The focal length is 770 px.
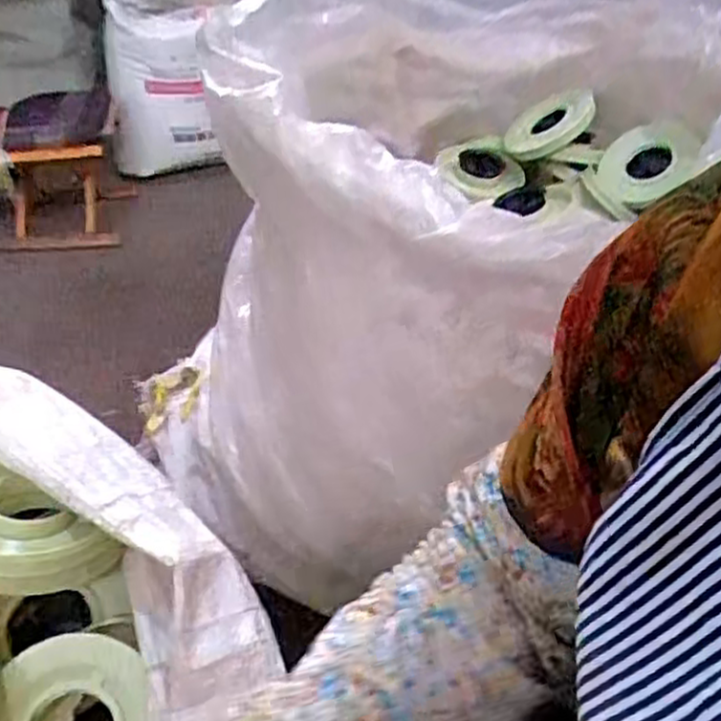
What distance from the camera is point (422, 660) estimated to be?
367 mm

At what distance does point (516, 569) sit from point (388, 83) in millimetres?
741

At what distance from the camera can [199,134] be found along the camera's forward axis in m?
2.467

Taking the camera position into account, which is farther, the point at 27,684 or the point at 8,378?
the point at 8,378

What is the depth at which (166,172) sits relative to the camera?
2.574 m

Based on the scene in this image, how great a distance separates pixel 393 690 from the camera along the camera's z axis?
0.357 m

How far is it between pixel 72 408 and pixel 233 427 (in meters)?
0.262

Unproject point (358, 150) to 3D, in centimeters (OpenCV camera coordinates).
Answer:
(-0.2, -15.5, 56.7)

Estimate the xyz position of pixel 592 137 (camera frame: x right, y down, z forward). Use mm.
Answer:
(313, -302, 1029)

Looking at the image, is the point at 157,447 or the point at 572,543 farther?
the point at 157,447

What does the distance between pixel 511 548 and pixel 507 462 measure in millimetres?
43

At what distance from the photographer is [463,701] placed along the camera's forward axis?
1.221 feet

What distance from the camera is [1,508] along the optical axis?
1.988 feet

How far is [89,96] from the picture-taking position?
216.3cm

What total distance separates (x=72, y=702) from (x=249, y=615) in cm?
16.6

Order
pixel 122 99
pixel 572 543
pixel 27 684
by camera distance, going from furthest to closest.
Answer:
pixel 122 99, pixel 27 684, pixel 572 543

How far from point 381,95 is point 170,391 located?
0.504 meters

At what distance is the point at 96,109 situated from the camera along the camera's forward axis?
7.195ft

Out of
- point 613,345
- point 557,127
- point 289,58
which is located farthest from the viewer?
point 557,127

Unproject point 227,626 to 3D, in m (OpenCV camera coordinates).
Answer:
(-0.087, 0.174, 0.503)

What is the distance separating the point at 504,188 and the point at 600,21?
25.3 cm

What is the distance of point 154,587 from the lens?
1.897 ft

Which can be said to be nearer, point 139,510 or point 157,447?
point 139,510
